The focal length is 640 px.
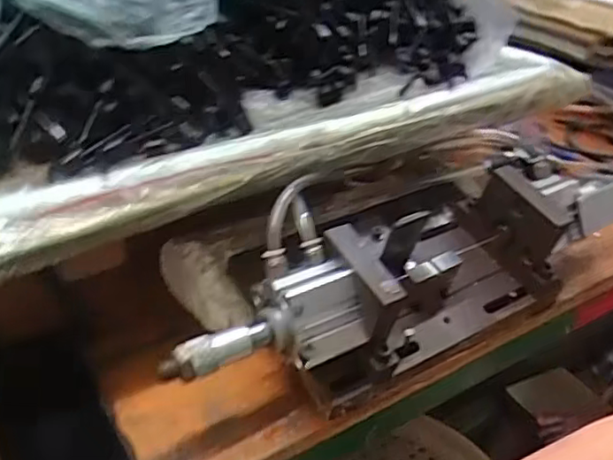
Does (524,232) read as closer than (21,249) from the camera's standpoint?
No

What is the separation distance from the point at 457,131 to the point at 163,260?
29.0 cm

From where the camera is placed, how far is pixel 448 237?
1.888 ft

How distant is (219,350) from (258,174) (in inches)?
5.28

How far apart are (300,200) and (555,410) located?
890 mm

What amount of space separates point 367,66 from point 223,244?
25.5 centimetres

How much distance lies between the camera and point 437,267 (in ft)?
1.644

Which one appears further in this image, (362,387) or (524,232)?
(524,232)

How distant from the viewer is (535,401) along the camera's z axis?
1.147 metres

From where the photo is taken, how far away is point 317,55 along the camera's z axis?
0.615 m

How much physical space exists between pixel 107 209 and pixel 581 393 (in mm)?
1010

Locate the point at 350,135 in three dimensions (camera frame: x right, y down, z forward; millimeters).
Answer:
(35, -75, 509)

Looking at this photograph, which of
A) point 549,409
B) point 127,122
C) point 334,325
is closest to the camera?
point 334,325

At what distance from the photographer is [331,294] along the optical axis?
1.382ft

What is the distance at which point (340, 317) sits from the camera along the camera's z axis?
42.5cm

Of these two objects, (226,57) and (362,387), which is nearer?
(362,387)

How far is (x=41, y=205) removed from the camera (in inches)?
15.65

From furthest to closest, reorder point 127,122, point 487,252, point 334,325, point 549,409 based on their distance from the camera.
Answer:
point 549,409 → point 487,252 → point 127,122 → point 334,325

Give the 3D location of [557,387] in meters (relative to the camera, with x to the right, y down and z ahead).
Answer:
(0.443, 0.279, 1.148)

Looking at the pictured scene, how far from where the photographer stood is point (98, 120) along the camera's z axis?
0.485m

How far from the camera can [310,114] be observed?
58.1 cm

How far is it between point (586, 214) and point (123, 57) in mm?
401

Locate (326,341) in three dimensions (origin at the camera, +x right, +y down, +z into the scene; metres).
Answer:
(0.013, 0.073, 0.418)
